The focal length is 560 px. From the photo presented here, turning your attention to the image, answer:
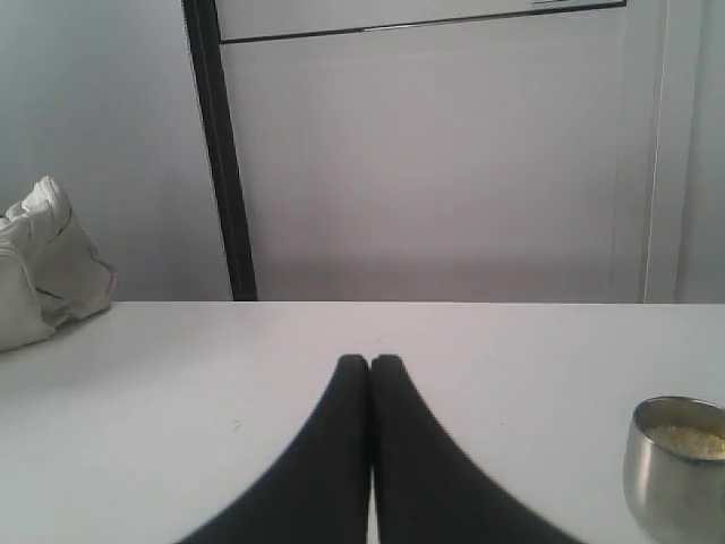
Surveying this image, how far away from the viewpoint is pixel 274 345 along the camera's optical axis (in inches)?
26.63

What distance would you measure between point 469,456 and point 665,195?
0.757m

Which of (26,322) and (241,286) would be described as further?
(241,286)

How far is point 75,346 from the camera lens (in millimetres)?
711

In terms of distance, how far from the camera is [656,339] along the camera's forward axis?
2.024 ft

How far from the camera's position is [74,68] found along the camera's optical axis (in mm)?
1024

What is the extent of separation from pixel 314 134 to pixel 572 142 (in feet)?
1.513

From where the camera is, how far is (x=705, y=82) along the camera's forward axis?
0.932 metres

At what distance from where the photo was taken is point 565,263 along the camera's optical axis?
1.045 meters

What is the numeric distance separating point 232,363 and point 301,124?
53.8 cm

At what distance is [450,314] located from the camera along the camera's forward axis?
735 millimetres

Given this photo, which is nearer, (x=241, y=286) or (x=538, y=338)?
(x=538, y=338)

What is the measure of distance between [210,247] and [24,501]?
665 millimetres

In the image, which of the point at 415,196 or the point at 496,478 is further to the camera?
the point at 415,196

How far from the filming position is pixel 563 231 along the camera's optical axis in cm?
102.8

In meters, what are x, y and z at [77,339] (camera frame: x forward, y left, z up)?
(0.732, 0.368, -0.120)

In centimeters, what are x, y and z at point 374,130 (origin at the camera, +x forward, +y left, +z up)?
(101.9, -2.5, 21.2)
